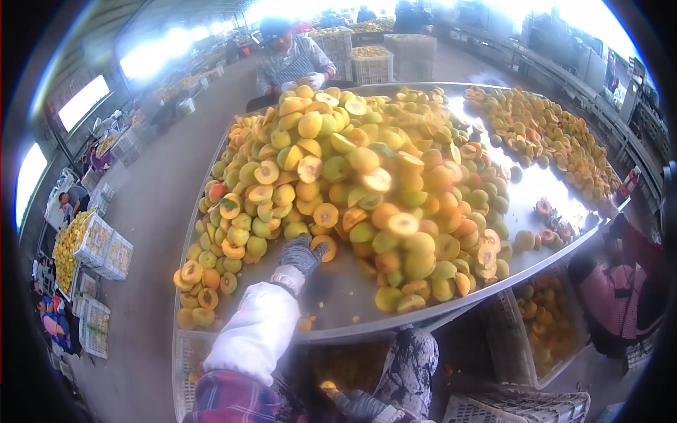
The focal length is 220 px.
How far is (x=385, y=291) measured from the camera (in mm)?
460

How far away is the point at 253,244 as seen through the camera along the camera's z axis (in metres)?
0.543

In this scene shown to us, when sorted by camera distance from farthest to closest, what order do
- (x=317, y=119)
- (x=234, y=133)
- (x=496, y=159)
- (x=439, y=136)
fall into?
(x=234, y=133)
(x=496, y=159)
(x=439, y=136)
(x=317, y=119)

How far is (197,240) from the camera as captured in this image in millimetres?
580

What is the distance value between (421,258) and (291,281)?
9.98 inches

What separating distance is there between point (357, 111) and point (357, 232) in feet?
1.051

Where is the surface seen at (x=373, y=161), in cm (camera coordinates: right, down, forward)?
(5.1, -11.7, 43.4)

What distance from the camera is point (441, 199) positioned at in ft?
1.565

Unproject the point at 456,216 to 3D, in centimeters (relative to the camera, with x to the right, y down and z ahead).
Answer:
(23.6, -0.4, 43.6)

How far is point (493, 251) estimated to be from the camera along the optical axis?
0.431 m

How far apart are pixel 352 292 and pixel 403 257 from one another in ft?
0.471

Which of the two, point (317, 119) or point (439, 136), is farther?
point (439, 136)

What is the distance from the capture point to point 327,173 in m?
0.468

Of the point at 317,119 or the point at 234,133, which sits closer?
the point at 317,119

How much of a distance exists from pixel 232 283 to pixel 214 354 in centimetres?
36.1

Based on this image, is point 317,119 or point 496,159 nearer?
point 317,119

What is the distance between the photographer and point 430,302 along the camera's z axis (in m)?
0.418

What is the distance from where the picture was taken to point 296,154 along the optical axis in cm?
46.5

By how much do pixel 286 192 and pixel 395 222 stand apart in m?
0.262

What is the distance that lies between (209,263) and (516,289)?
39.94 inches

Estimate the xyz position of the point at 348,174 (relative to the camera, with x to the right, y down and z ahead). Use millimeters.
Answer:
(0, -100, 484)

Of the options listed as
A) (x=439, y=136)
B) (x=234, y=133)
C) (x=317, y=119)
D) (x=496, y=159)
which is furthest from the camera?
(x=234, y=133)

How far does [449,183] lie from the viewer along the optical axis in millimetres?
491
